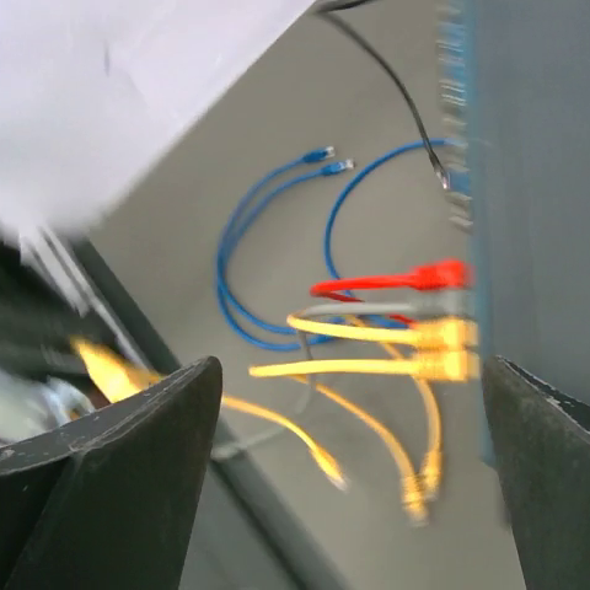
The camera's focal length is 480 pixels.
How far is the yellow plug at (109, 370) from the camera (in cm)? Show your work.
True size ~ 1.6 cm
Endpoints: (100, 389), (117, 357)
Size in the image = sqrt((117 - 100)**2 + (389 - 357)**2) = 36 px
Distance = focal length * true size / size in the image = 480 * 1.6 / 36 = 21.3 cm
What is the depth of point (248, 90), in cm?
75.8
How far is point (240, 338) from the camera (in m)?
0.585
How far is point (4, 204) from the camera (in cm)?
72.4
